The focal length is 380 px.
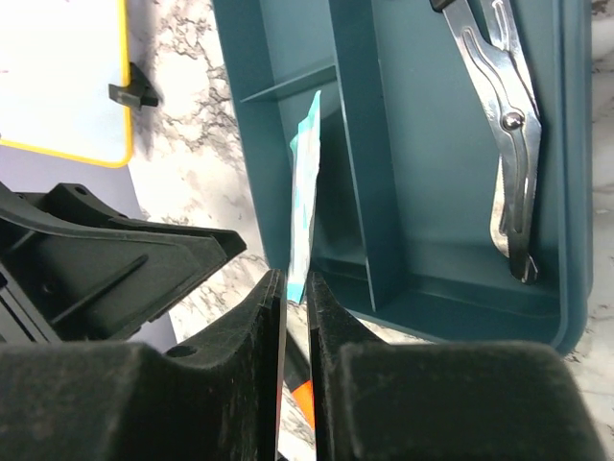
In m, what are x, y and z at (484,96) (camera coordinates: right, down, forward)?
(0.059, -0.046, 0.125)

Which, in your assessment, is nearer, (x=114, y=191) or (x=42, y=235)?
(x=42, y=235)

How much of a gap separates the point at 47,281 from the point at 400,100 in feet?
0.583

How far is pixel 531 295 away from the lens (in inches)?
5.30

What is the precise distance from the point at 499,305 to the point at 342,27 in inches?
4.84

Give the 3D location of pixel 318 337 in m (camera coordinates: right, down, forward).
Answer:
(0.002, 0.023, 0.083)

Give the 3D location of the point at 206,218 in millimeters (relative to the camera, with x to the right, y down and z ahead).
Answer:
(-94, -13, 342)

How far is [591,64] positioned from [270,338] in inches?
4.69

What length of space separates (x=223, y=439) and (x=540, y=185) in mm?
119

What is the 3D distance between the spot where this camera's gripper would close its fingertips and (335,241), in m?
0.067

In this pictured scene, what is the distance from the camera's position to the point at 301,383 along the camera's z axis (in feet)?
0.865

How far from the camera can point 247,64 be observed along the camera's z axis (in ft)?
0.655

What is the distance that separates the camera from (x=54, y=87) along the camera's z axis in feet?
1.103

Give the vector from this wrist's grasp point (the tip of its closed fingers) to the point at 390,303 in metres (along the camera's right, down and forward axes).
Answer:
(0.042, 0.012, 0.019)

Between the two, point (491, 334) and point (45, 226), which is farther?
point (45, 226)

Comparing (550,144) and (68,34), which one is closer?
(550,144)

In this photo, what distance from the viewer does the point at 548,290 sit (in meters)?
0.130

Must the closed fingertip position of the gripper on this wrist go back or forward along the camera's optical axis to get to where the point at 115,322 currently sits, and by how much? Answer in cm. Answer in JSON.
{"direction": "forward", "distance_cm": 2.8}

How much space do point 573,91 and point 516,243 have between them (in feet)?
0.188

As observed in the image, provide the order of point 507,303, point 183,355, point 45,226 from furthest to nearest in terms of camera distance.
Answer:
point 45,226 > point 507,303 > point 183,355

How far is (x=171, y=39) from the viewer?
0.296 meters

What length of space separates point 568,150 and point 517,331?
0.068 meters

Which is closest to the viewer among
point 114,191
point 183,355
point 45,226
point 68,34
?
point 183,355

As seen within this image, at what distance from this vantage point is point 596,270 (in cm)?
11.9

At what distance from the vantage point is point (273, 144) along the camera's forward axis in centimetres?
21.2

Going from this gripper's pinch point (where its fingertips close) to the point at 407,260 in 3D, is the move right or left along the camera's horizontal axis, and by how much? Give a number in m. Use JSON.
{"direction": "right", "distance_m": 0.051}

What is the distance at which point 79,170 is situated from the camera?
0.487m
